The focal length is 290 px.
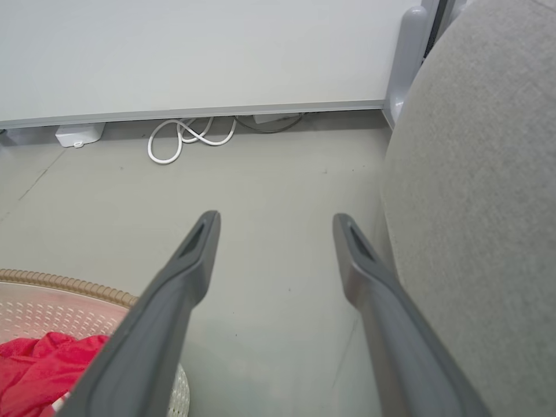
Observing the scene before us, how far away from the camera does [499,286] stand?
133 mm

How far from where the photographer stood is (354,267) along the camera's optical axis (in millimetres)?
80

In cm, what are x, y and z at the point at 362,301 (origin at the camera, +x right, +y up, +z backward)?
(2.4, -2.6, -8.0)

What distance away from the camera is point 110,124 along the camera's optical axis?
0.71 meters

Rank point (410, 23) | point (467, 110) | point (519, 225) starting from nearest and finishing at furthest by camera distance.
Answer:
point (519, 225) < point (467, 110) < point (410, 23)

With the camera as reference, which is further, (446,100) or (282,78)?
(282,78)

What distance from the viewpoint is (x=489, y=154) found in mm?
150

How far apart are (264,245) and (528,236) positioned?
35.8cm

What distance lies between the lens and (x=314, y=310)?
37.9cm

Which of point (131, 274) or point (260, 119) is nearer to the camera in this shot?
point (131, 274)

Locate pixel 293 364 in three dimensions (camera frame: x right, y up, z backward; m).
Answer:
(0.019, -0.187, -0.339)

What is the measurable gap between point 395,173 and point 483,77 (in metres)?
0.13

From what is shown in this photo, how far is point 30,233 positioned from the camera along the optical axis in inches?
19.39

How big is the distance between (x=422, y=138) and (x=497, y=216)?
11.1cm

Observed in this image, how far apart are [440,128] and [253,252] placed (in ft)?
1.03

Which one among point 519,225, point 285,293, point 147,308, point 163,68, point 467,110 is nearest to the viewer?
point 147,308

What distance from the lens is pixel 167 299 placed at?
0.229 feet

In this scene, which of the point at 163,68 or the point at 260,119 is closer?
the point at 163,68

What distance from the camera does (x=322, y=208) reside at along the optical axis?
0.49 meters

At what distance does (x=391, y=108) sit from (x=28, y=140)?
2.821 ft

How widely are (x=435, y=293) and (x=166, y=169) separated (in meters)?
0.54

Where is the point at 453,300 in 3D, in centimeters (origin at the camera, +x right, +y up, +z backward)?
(10.8, -5.7, -17.1)

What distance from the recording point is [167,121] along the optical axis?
0.69 m
